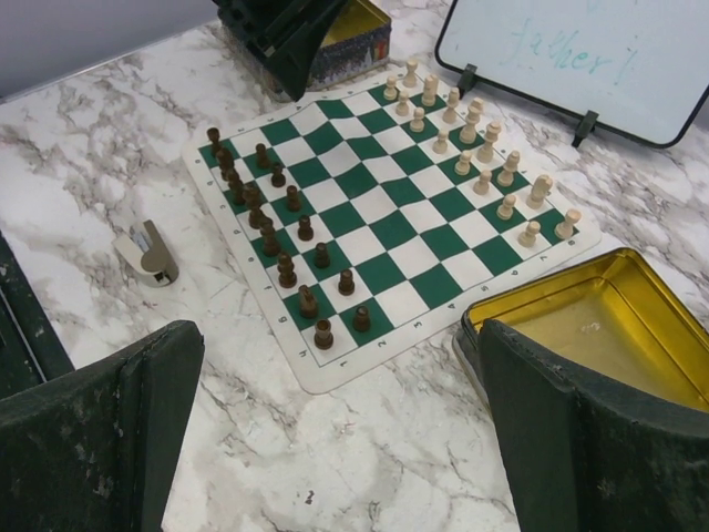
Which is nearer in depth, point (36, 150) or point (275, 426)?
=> point (275, 426)
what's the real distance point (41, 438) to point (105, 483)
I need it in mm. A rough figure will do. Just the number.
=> 24
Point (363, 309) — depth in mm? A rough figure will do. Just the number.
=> 406
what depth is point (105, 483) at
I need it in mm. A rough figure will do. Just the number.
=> 92
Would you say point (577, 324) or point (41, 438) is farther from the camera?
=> point (577, 324)
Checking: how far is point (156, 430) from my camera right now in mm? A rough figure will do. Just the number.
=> 115
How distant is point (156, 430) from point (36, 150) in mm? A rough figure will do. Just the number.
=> 549
